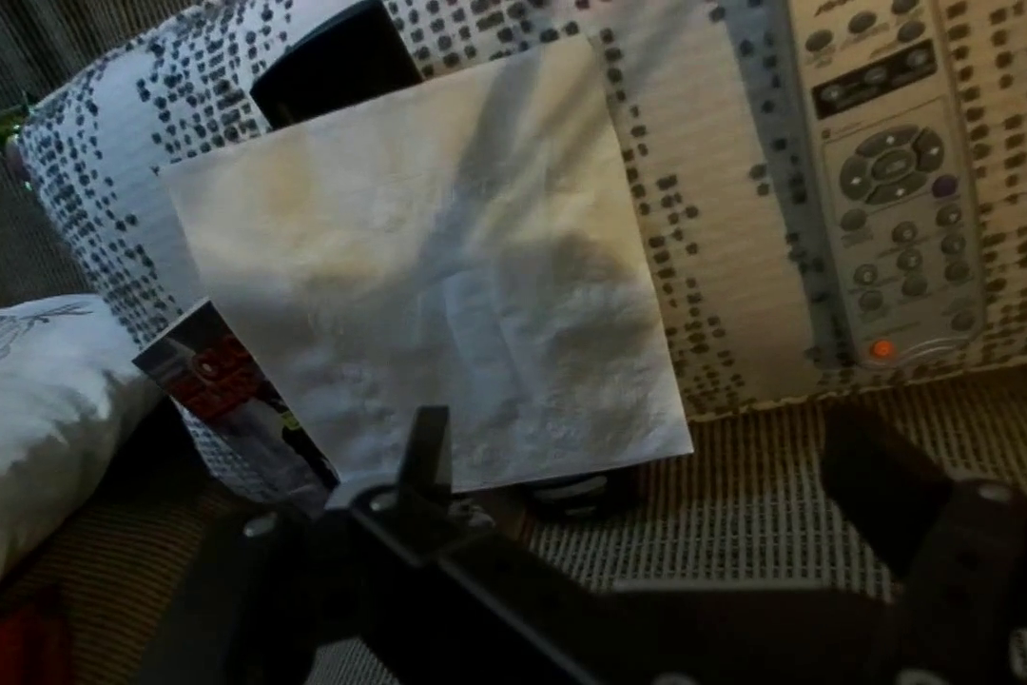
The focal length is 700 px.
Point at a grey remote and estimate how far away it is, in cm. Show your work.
Location: (907, 218)
Endpoints: (819, 192), (970, 165)
Size in the image = √((970 − 819)² + (192 − 165)²) = 153 px
Real size ≈ 4.6 cm
Distance from the camera = focal length × real size / size in the image = 700 × 4.6 / 153 = 21.0 cm
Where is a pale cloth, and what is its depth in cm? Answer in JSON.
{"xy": [429, 266], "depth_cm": 26.3}
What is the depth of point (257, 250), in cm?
26.4
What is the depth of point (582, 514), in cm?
31.3
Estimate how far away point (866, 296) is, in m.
0.239
